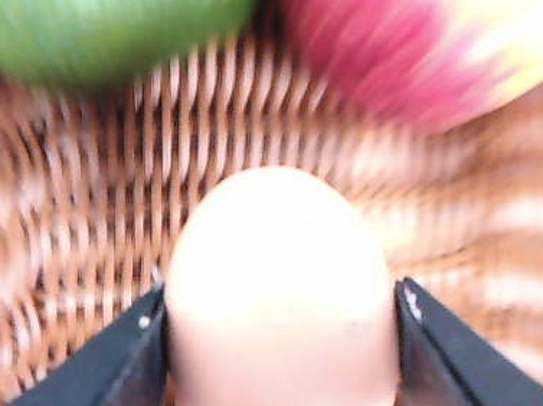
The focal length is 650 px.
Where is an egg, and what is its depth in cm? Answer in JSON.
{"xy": [281, 307], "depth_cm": 10.1}
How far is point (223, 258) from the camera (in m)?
0.106
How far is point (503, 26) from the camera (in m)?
0.130
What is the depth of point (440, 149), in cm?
19.8
